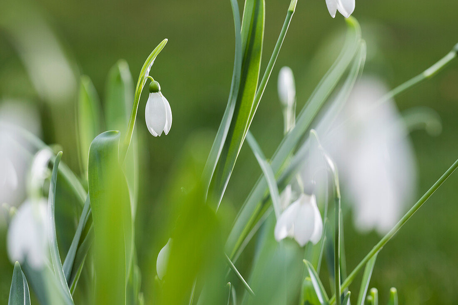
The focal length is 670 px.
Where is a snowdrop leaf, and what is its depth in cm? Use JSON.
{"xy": [297, 133], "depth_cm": 26.8}
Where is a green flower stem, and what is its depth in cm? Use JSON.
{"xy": [137, 99], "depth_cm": 21.2}
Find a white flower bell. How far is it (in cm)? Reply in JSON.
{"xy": [28, 234], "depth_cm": 23.1}
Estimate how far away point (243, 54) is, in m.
0.240
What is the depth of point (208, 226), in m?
0.181
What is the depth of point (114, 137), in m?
0.208
